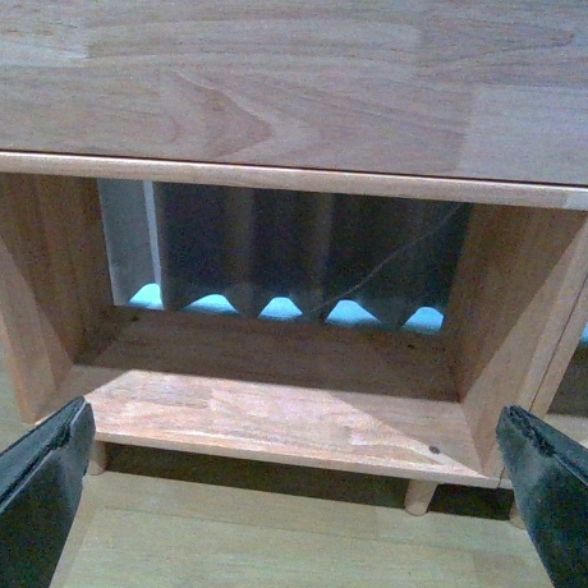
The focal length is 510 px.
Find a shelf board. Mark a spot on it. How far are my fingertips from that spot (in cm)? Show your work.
Where the fingertips would meet: at (293, 420), depth ≈ 10.2 cm
Shelf board: at (307, 395), depth ≈ 68.2 cm
Forward = object depth − fingertip depth = 68.2 − 10.2 = 58.0 cm
Right of the fingertips ≈ 6.9 cm
Down from the fingertips ≈ 8.9 cm
Total distance = √(forward² + right² + down²) = √(58.0² + 6.9² + 8.9²) = 59.1 cm
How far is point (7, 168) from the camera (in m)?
0.452
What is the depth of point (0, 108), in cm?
43.7
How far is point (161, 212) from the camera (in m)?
0.859
